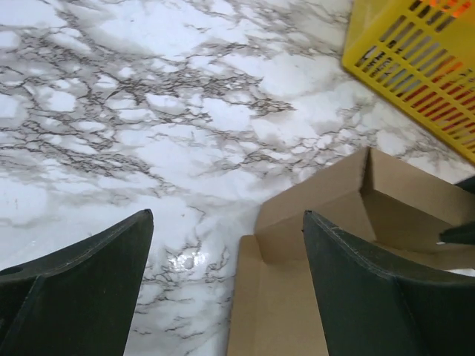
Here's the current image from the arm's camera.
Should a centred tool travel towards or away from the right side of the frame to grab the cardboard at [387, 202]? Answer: towards
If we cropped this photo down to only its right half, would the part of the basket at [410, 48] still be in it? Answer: yes
